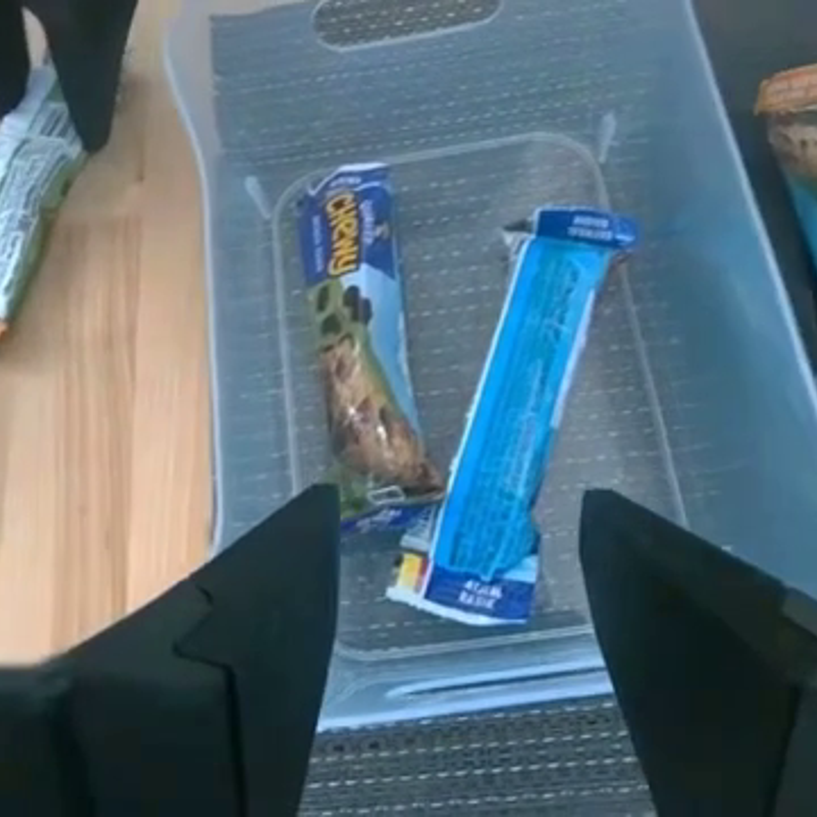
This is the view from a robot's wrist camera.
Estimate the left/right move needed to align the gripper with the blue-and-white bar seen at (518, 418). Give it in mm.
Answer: right 23 mm
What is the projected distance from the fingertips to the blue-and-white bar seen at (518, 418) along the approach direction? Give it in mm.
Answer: about 95 mm
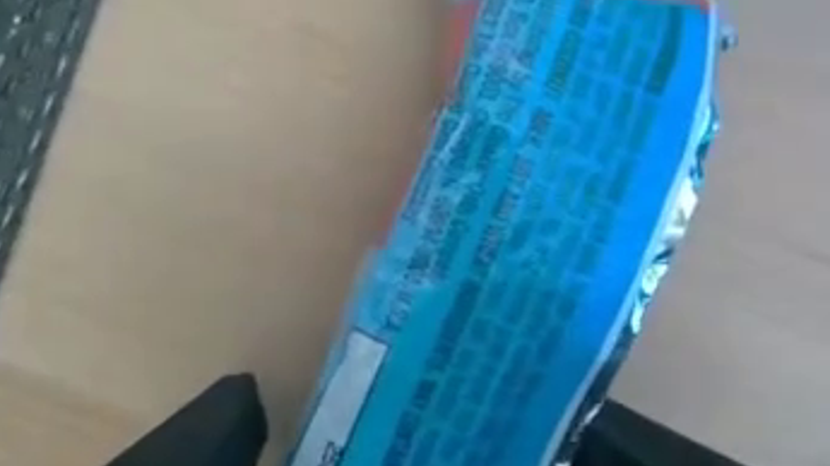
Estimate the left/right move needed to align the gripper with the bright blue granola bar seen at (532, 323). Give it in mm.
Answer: right 12 mm
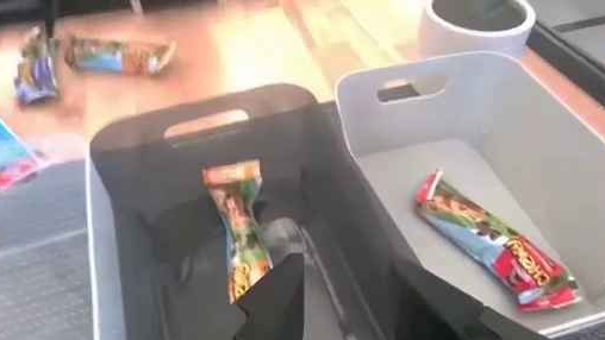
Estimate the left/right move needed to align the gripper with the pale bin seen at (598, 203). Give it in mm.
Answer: right 171 mm
